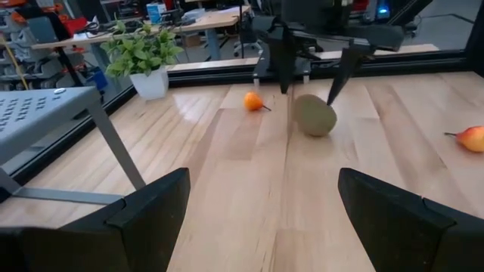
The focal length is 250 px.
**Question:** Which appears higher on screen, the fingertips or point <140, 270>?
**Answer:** the fingertips

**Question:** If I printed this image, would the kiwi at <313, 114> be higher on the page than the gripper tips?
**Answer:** yes

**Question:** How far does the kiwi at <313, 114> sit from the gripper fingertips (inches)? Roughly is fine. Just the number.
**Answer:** 11

